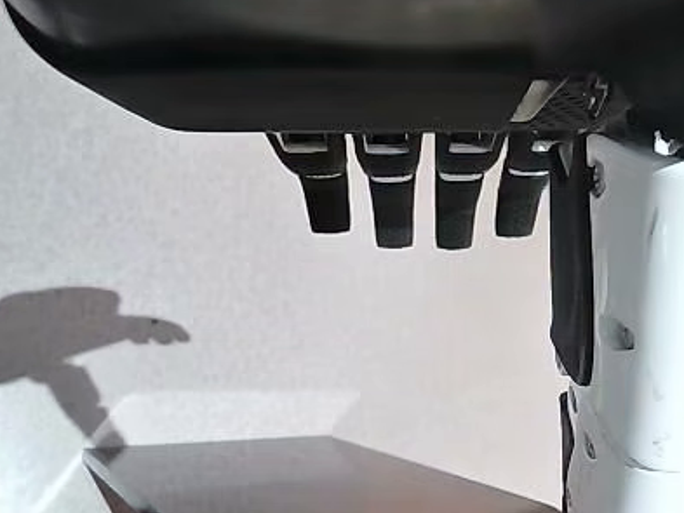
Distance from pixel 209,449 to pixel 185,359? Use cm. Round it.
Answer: Around 10 centimeters.
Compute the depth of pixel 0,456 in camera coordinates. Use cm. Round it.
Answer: I'd estimate 50 centimeters.
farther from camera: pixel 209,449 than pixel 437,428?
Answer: no
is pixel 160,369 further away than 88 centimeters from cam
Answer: no
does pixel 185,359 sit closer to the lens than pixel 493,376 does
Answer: yes
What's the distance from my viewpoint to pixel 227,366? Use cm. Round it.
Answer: I'd say 63 centimeters.
